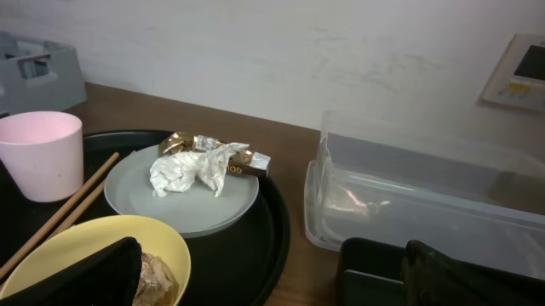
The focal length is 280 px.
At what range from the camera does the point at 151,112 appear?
0.565 meters

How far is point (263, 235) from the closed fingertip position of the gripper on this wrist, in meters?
0.235

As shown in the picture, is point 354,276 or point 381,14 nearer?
point 354,276

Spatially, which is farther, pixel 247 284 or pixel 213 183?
pixel 213 183

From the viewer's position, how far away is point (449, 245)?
29.7 centimetres

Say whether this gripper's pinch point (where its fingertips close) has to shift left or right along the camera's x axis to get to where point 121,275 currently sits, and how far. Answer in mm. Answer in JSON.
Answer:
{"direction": "left", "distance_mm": 45}

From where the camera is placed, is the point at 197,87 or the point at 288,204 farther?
the point at 197,87

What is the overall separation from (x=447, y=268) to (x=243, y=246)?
0.832 feet

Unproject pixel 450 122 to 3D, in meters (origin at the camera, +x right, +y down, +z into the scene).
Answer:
(0.375, -0.062, 0.572)

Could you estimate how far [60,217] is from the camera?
0.291m

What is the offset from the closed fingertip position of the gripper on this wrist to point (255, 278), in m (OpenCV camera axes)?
(-0.015, 0.089, 0.176)

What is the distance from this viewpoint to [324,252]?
316 millimetres

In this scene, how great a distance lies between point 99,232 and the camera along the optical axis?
0.791 ft

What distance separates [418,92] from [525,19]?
0.630ft

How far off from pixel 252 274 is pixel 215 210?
0.097 m

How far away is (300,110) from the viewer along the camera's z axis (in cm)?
60.7

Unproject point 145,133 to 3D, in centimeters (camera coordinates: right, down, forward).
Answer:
(-20.0, -3.0, 44.2)

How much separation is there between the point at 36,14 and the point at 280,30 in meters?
0.532

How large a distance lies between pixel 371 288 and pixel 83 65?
0.726 metres

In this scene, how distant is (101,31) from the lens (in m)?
0.588

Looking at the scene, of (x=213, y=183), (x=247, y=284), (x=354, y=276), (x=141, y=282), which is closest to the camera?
(x=141, y=282)

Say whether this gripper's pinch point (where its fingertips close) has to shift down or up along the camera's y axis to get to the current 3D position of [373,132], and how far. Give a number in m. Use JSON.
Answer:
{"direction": "up", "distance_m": 0.066}

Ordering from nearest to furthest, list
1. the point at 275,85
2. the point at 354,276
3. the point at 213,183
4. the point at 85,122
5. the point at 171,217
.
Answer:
the point at 354,276
the point at 171,217
the point at 213,183
the point at 85,122
the point at 275,85

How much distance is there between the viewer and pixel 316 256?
0.311 m

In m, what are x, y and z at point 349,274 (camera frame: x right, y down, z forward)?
(0.084, 0.130, 0.292)

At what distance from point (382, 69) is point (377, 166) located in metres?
0.210

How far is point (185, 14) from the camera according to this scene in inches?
21.54
